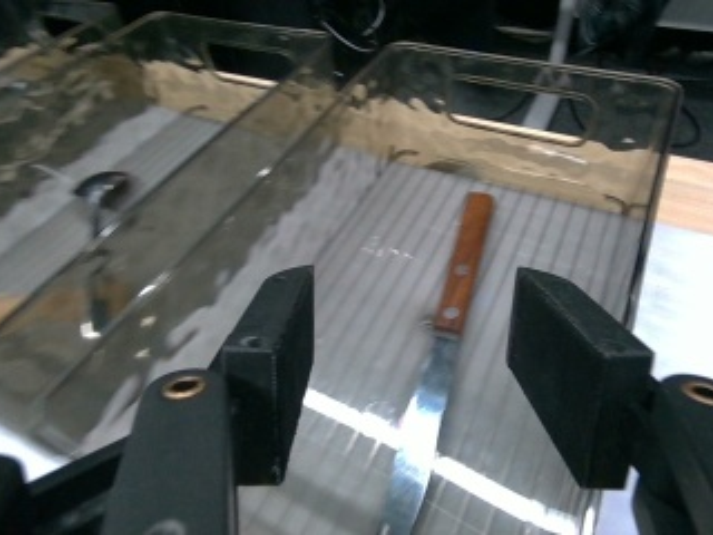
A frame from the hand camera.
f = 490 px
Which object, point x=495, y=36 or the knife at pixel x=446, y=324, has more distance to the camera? Point x=495, y=36.
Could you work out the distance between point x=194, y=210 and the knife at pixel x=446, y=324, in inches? 5.2 in.
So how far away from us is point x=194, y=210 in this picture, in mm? 236 mm.
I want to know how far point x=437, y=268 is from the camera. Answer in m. 0.264 m.
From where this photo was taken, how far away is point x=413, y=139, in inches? 12.6 in.
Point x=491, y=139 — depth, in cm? 29.7 cm.
